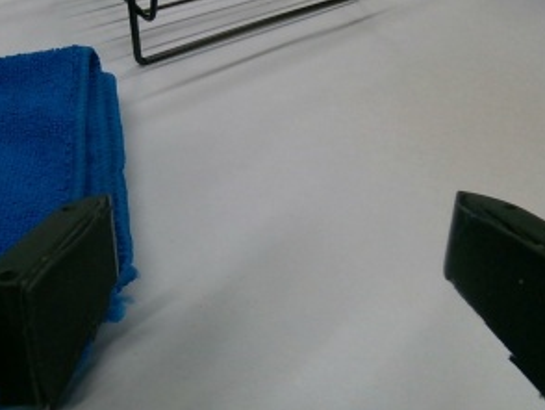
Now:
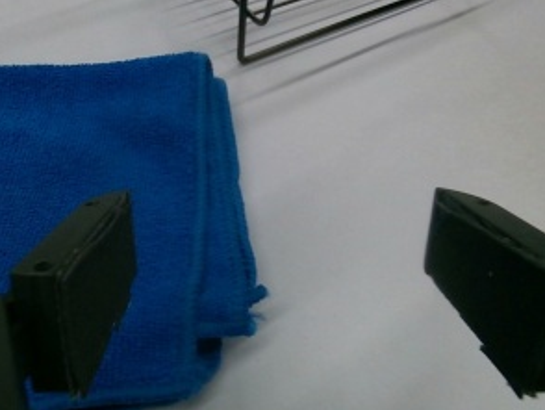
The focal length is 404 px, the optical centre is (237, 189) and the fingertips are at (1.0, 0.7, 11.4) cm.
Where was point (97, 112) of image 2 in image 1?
out of view
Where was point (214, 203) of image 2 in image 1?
[93, 191]
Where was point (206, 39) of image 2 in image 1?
[106, 43]
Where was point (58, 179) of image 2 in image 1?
out of view
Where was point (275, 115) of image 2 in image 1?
[172, 112]
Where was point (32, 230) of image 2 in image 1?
out of view
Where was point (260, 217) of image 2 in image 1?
[149, 208]
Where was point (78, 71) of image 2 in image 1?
out of view
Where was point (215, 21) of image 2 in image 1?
[116, 27]
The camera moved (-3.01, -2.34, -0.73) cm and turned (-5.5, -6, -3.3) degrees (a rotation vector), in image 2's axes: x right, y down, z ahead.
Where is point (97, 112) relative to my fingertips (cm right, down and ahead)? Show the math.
Same point in image 1: out of view, so can't triangulate
Estimated depth ≈ 19.7 cm
Right of the camera = (x - centre x) · depth / focal length = (97 - 237) · 19.7 / 404 = -6.8 cm
Down from the camera = (y - centre y) · depth / focal length = (112 - 189) · 19.7 / 404 = -3.8 cm
Offset = (right, down, depth) - fingertips = (-6.8, -3.8, 19.7) - (1.0, 0.7, 11.4) = (-7.8, -4.5, 8.3) cm
Between the fingers? no
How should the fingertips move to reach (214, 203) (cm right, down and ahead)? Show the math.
Same point in image 1: (93, 191)
Lens distortion: small
With the camera's turn undone = (93, 191) rotated by (5.5, 6, 3.3) degrees = (140, 146)
Disparity in x = 140 - 214 = -74 px
Pixels from centre = 140 - 237 = -97 px
Depth = (focal length · move right - pixels from centre · move ahead) / disparity = (404 · (-3.01) - (-97) · (-0.73)) / (-74) = (-1216.04 - 70.81) / (-74) = -1286.85 / (-74) = 17.4 cm
Right of the camera = (x - centre x) · depth / focal length = (214 - 237) · 17.4 / 404 = -1.0 cm
Down from the camera = (y - centre y) · depth / focal length = (203 - 189) · 17.4 / 404 = 0.6 cm
Offset = (right, down, depth) - fingertips = (-1.0, 0.6, 17.4) - (1.0, 0.7, 11.4) = (-2.0, -0.1, 6.0) cm
Between the fingers? no
